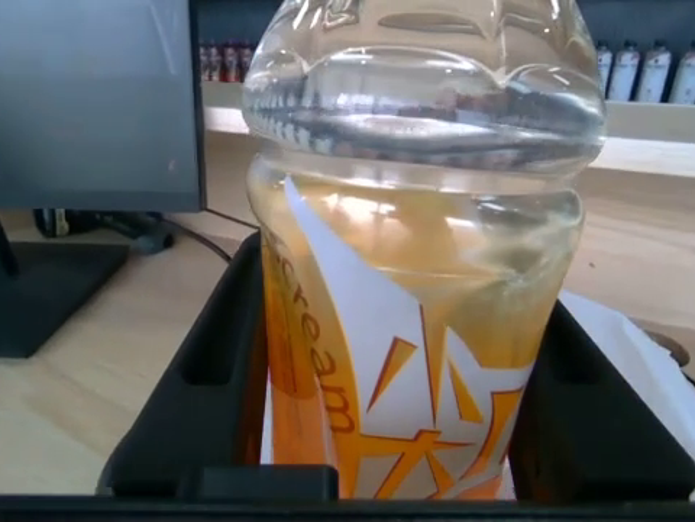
The depth of the point at column 354, row 432 is 83 millimetres.
The camera is separated from the point at column 598, row 241 by 406 millimetres.
The depth of the point at column 339, row 132 is 75 millimetres.
The real-world distance between the point at column 16, row 179 and the point at column 339, row 132 is approximately 407 millimetres.
Between the point at column 588, row 354 and the point at column 598, row 241, the distance is 363 millimetres.
The point at column 588, row 354 lies at roughly 86 millimetres from the camera.
The depth of the point at column 23, row 116 is 368 millimetres.
Between the point at column 80, row 467 and the point at column 16, row 179, the object deeper in the scene is the point at column 16, row 179.
